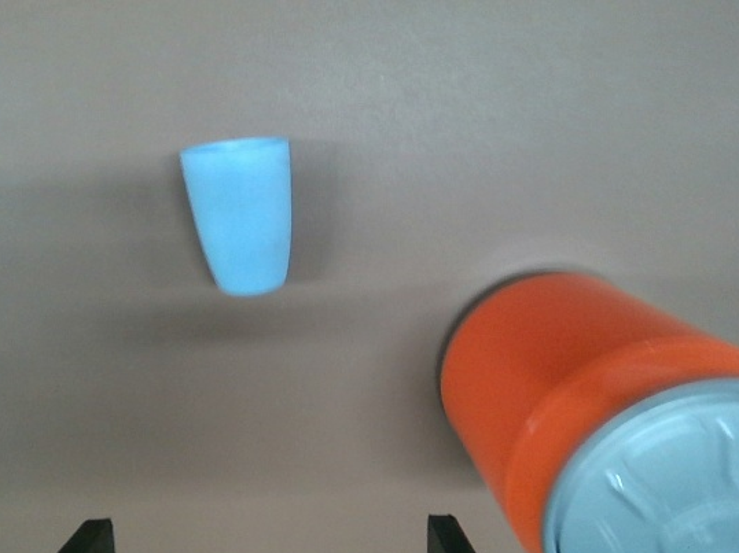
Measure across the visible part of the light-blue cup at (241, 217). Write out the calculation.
Real size ≈ 6.9 cm
Endpoints: (195, 222), (290, 212)
Apparent size = √((290 - 195)² + (222 - 212)²) = 96 px
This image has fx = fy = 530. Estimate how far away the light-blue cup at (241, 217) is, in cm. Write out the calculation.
Depth = focal length · real size / apparent size = 530 · 6.9 / 96 = 38.1 cm
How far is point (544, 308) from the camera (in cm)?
37.7
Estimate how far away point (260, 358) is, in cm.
46.7
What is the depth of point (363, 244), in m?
0.432
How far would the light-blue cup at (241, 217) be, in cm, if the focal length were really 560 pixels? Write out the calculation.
Depth = focal length · real size / apparent size = 560 · 6.9 / 96 = 40.2 cm
